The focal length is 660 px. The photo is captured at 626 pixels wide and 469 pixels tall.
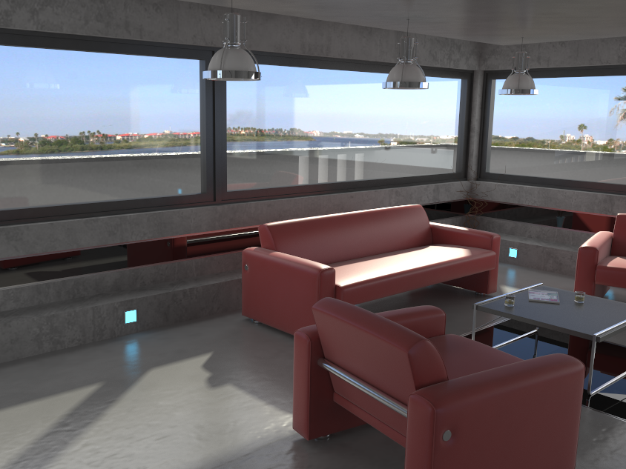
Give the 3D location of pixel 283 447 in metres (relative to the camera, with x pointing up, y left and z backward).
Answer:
(-1.21, 0.17, -3.72)

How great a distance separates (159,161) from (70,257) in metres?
1.22

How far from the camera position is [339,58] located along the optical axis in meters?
7.27

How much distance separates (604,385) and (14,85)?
4921 mm

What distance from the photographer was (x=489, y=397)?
9.74 feet

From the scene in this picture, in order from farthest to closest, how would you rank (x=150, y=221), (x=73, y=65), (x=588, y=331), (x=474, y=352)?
1. (x=150, y=221)
2. (x=73, y=65)
3. (x=588, y=331)
4. (x=474, y=352)

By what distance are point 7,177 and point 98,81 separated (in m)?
1.10

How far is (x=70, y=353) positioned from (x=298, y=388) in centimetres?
224

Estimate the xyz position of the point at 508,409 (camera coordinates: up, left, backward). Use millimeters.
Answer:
(-803, -895, -3042)

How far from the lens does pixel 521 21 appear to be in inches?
218

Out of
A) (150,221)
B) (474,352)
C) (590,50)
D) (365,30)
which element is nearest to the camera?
(474,352)

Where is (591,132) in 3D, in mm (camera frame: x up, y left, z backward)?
(1236, -3387, -8135)

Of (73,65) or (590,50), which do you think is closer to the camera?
(73,65)

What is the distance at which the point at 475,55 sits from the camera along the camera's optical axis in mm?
8842

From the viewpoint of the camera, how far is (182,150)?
616cm

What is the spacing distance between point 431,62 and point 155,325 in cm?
481

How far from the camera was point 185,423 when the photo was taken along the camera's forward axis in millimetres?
3972

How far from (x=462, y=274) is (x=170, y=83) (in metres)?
3.28

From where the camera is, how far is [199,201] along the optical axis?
632 centimetres

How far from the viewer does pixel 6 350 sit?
4.84 m

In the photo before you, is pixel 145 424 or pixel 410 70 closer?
pixel 145 424

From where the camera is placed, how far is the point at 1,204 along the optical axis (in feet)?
16.8

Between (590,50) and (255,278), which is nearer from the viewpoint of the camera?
(255,278)
